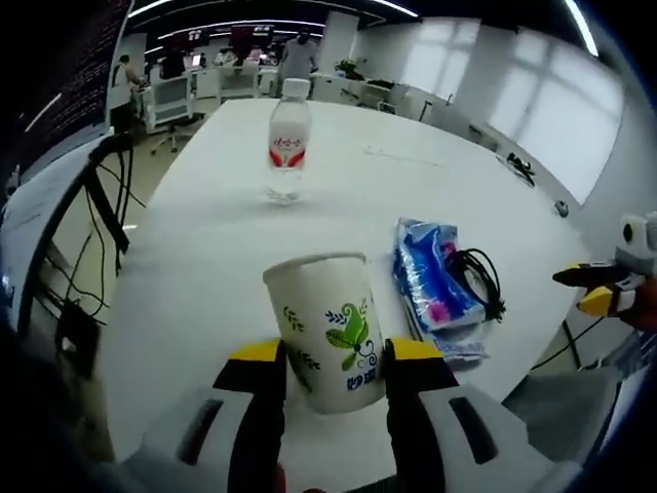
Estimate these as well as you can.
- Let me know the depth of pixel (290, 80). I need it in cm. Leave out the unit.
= 19.3
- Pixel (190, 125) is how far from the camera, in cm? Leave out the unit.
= 219.0
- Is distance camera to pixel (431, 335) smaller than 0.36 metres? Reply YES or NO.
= YES
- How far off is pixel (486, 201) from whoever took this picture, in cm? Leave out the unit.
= 50.2
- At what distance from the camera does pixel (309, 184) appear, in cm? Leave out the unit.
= 36.1
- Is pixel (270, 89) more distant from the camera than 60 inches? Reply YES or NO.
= YES
